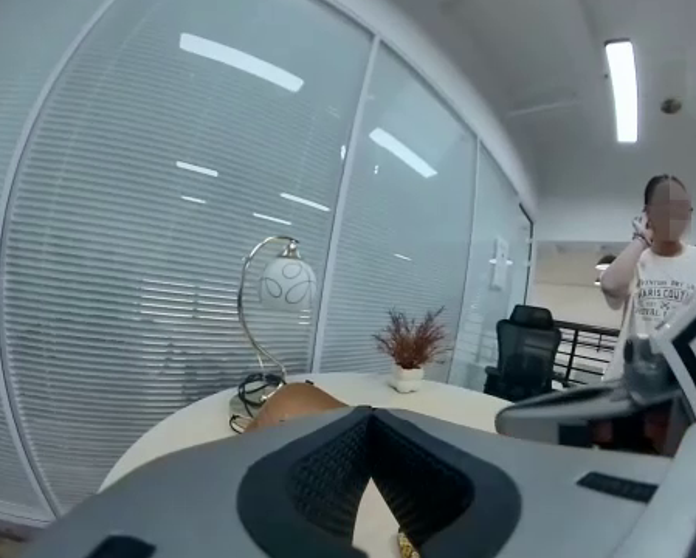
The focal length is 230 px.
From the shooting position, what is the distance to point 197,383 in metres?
0.634

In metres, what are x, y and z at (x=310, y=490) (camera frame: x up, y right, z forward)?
(-0.070, -0.014, 0.061)

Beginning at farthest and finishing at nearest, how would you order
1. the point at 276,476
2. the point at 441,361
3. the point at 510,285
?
the point at 510,285 → the point at 441,361 → the point at 276,476

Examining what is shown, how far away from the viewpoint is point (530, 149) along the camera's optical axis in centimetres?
242.4

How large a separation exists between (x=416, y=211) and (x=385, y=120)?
0.466 m

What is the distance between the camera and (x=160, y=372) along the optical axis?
0.570 m

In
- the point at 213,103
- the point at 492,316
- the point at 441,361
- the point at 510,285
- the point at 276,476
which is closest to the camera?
the point at 276,476

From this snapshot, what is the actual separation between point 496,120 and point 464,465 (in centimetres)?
273.0

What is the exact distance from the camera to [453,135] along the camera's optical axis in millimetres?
1328

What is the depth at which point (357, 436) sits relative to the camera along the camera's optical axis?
88mm

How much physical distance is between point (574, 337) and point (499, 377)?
2232mm

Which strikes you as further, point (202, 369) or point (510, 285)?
point (510, 285)

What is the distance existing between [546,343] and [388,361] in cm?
129.4

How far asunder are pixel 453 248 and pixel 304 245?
97.7 cm

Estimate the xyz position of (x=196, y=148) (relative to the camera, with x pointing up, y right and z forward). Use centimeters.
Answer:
(38.9, -45.2, 59.2)

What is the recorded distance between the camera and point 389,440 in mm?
84

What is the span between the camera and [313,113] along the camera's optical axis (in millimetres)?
791

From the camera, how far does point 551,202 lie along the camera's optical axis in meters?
2.595

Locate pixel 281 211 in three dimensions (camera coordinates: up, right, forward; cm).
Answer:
(22.5, -22.3, 76.4)

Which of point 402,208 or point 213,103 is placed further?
point 402,208

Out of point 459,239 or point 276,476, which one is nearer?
point 276,476

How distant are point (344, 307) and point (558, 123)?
336.3 centimetres

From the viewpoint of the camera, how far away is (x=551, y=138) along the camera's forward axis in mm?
2203
